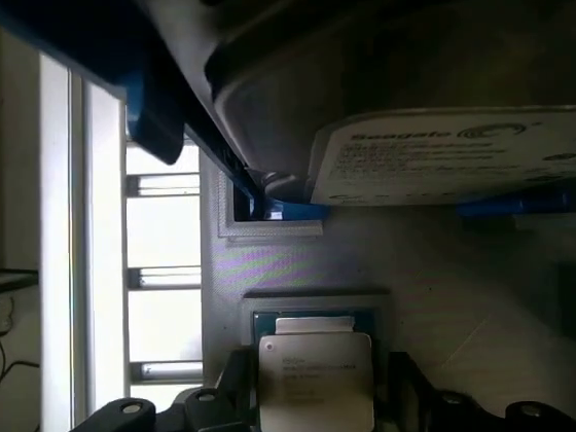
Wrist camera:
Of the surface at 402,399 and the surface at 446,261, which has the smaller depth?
surface at 402,399

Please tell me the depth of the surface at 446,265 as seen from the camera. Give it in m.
0.161

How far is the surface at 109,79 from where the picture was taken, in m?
0.034

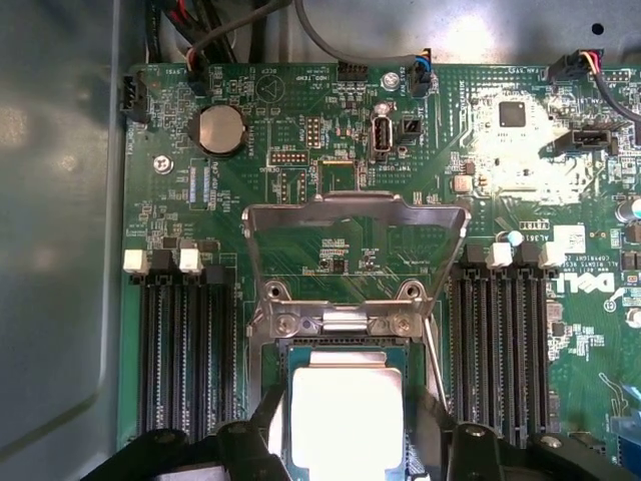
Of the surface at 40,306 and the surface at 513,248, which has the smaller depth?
surface at 40,306

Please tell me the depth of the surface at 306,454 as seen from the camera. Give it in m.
0.149

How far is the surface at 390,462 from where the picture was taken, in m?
0.149

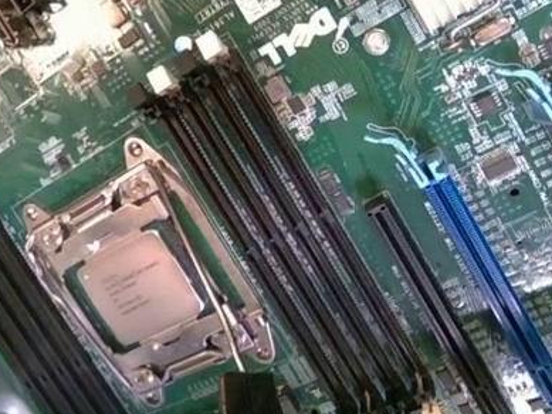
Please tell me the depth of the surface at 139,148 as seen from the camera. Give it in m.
0.207

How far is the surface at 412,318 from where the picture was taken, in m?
0.213

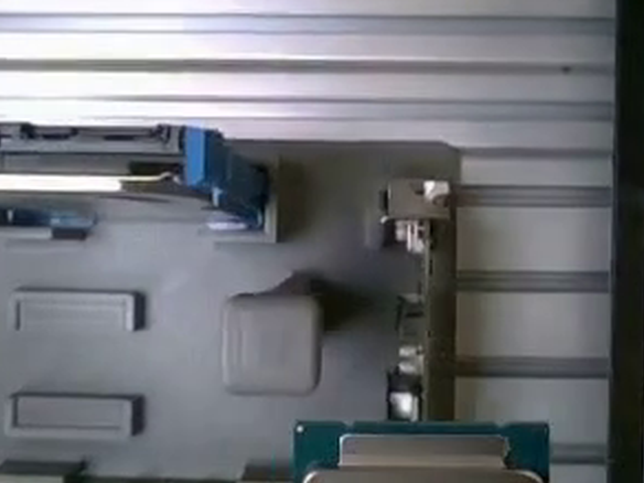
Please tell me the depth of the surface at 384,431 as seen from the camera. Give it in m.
0.145

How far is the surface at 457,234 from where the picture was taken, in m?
0.399

